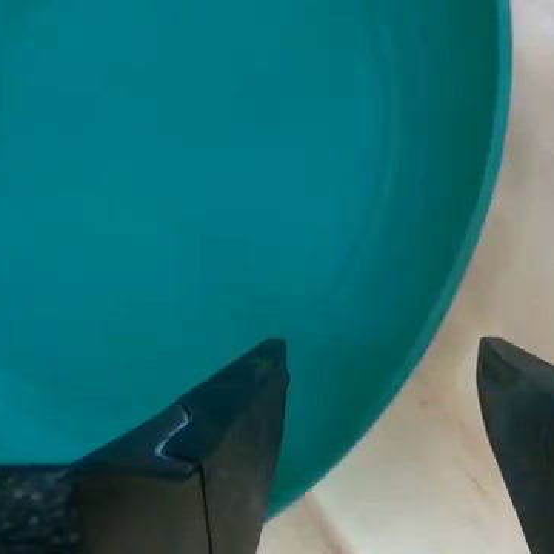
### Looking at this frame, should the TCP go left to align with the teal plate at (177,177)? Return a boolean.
True

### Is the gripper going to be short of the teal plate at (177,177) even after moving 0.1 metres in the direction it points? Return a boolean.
False

